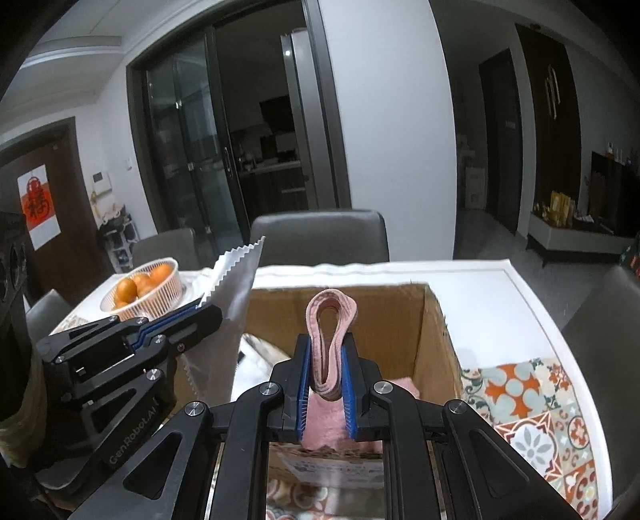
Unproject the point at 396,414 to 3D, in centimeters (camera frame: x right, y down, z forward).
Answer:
(2.3, 4.4, 6.7)

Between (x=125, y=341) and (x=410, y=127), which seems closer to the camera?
(x=125, y=341)

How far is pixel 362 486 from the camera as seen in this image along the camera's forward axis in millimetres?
150

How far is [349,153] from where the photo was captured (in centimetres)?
114.5

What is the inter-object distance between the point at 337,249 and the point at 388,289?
37.8 centimetres

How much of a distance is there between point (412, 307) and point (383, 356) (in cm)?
7.3

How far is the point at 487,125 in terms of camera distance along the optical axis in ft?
7.206

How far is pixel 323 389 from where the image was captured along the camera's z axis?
0.358ft

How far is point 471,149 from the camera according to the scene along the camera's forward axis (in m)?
2.580

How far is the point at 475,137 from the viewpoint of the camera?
245.0 centimetres

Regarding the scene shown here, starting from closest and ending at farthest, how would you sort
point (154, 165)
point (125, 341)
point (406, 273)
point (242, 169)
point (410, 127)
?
point (125, 341)
point (406, 273)
point (410, 127)
point (154, 165)
point (242, 169)

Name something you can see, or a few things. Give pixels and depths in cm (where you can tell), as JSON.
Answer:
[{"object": "patterned mat", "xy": [536, 400]}, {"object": "folded pink cloth", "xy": [330, 316]}, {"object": "white cloth", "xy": [480, 288], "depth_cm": 40.8}, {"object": "open cardboard box", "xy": [436, 320], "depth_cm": 16.9}]

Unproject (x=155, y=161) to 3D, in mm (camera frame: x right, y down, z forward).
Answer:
(-1319, -895, 1456)

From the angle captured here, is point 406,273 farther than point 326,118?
No

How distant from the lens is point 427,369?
0.196 m

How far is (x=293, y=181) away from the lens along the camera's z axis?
123.56 inches

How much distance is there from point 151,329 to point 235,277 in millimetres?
68

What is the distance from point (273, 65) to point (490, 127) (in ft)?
9.726
